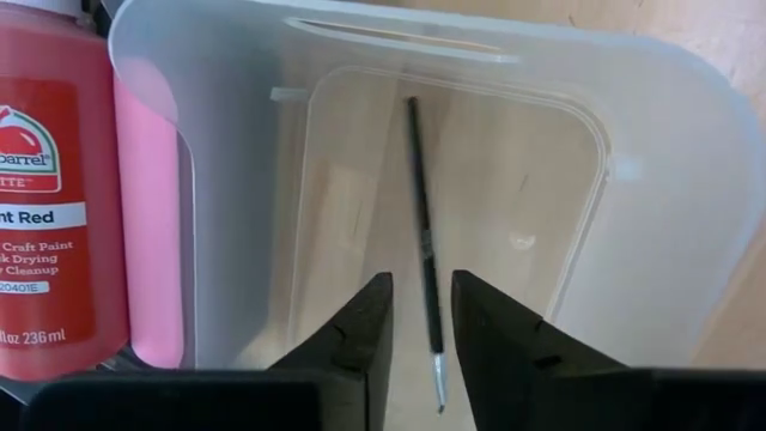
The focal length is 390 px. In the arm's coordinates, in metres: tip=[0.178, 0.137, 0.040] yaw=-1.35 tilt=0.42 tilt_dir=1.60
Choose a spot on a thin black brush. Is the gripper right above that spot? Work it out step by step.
Thin black brush: at (421, 208)
Spot straight below the gripper: (464, 233)
Offset right in the image ≈ -0.018 m
Offset up in the image ≈ 0.009 m
Image right, in the arm's axes = (cos(yaw), sin(yaw)) = (cos(-1.35), sin(-1.35)) = (0.219, -0.976)
Image up, in the arm's axes = (-sin(yaw), cos(yaw)) = (0.976, 0.219)
Move = offset right × image right + offset up × image up = -0.018 × (0.219, -0.976) + 0.009 × (0.976, 0.219) = (0.005, 0.020) m
New position = tip + move = (0.178, 0.137) + (0.005, 0.020) = (0.183, 0.157) m
Length of the move = √(0.005² + 0.020²) = 0.021 m
Lined up (within 0.02 m)? 0.021 ≥ 0.02, so no
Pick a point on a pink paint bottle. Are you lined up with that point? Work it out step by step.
Pink paint bottle: at (60, 205)
Spot straight below the gripper: (464, 233)
Offset right in the image ≈ -0.130 m
Offset up in the image ≈ 0.017 m
Image right, in the arm's axes = (cos(yaw), sin(yaw)) = (cos(-1.35), sin(-1.35)) = (0.219, -0.976)
Image up, in the arm's axes = (-sin(yaw), cos(yaw)) = (0.976, 0.219)
Move = offset right × image right + offset up × image up = -0.130 × (0.219, -0.976) + 0.017 × (0.976, 0.219) = (-0.012, 0.131) m
New position = tip + move = (0.178, 0.137) + (-0.012, 0.131) = (0.166, 0.268) m
Length of the move = √((-0.012)² + 0.131²) = 0.132 m
Lined up (within 0.02 m)? 0.132 ≥ 0.02, so no
